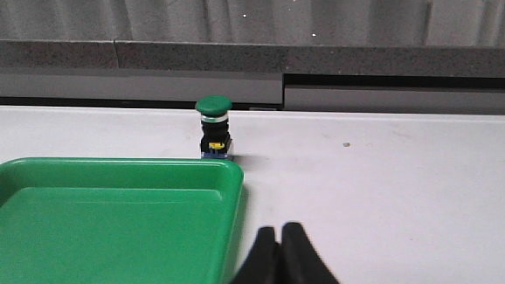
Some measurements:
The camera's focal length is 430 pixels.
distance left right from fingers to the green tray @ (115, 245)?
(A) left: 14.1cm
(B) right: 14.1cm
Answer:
A
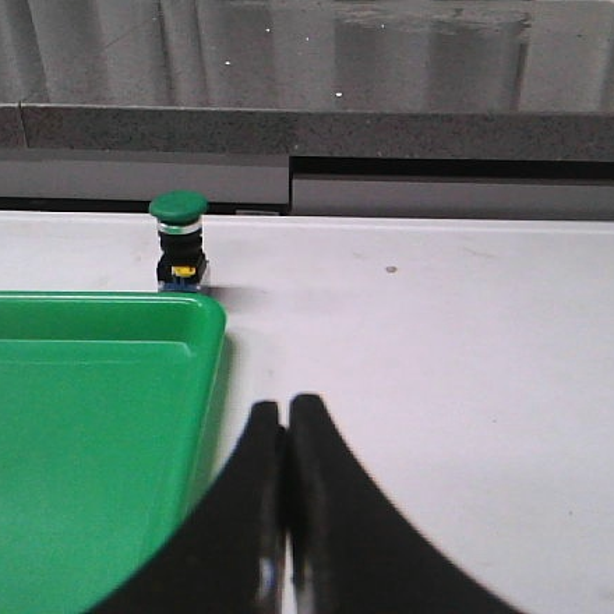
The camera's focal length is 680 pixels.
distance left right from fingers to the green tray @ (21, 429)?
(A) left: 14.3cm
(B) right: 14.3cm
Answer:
A
